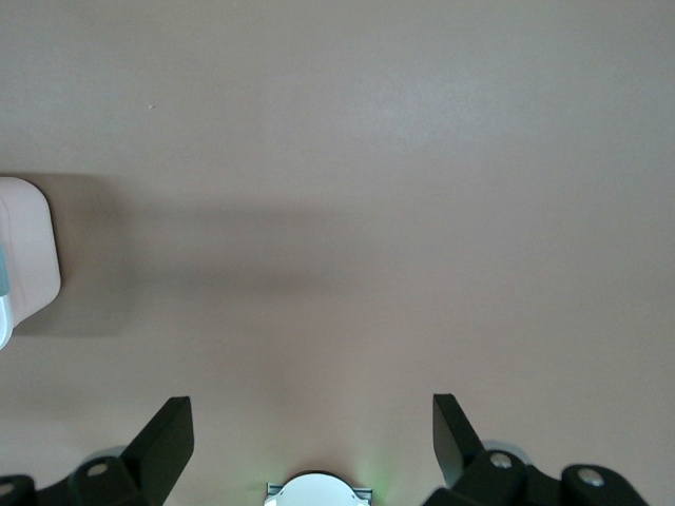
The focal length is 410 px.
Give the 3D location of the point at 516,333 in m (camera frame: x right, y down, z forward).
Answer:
(0.271, 0.122, 0.626)

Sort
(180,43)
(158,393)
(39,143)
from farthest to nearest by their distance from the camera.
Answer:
(158,393) > (39,143) > (180,43)

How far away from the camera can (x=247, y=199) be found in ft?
1.922

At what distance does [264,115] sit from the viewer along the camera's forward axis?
1.821 ft

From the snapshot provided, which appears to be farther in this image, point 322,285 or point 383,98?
point 322,285

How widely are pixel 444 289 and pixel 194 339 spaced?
39.7 centimetres

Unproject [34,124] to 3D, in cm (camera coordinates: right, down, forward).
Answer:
(-42.9, -18.2, 56.7)

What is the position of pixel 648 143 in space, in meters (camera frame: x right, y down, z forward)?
(0.419, -0.151, 0.550)

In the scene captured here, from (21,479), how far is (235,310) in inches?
21.14

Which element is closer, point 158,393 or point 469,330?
point 469,330

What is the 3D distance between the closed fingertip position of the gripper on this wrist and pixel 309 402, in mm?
536

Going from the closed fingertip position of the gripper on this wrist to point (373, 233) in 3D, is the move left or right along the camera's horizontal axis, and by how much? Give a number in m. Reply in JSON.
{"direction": "right", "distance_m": 0.060}

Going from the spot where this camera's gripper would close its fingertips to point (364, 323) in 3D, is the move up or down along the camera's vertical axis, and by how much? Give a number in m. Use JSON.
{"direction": "down", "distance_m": 0.046}

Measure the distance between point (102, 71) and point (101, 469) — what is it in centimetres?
59.6

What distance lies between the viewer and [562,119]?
1.790 ft

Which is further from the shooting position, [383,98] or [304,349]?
[304,349]

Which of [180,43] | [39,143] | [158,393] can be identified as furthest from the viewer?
[158,393]

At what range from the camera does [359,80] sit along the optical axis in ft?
1.773

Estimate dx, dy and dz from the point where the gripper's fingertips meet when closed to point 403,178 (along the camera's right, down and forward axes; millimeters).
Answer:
(99, -166, 408)

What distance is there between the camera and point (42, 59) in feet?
1.788

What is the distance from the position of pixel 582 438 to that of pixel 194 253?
0.694m

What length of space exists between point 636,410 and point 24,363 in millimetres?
1000

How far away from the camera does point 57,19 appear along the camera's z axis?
0.532 metres

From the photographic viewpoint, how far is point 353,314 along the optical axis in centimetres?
62.6

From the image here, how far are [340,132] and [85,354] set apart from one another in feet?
1.764

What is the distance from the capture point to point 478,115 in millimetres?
547

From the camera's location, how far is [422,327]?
628 millimetres
